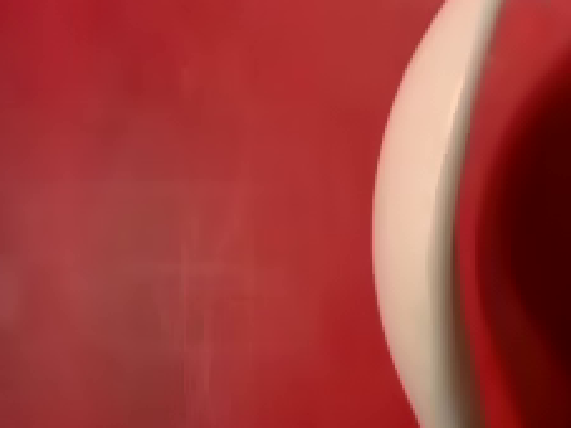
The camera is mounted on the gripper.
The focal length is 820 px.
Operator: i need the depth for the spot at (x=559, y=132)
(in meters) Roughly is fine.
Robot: 0.10 meters
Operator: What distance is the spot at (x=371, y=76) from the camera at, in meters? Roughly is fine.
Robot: 0.11 meters
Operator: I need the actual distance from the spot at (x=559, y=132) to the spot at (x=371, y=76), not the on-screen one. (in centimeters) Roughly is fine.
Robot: 3 centimeters
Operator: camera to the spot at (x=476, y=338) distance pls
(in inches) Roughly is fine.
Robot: 4 inches
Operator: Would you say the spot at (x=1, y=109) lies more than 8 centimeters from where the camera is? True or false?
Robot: true
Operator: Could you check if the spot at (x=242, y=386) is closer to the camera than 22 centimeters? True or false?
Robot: true
